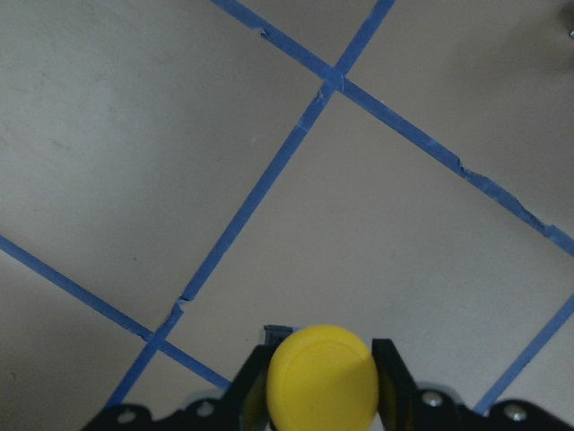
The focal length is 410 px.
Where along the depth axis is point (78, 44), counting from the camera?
approx. 28.9 cm

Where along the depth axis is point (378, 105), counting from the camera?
approx. 28.8 cm

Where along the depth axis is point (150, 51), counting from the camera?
approx. 28.8 cm

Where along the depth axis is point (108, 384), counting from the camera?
approx. 33.7 cm

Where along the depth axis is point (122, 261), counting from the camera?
approx. 31.7 cm

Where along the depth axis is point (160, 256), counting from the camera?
approx. 31.5 cm

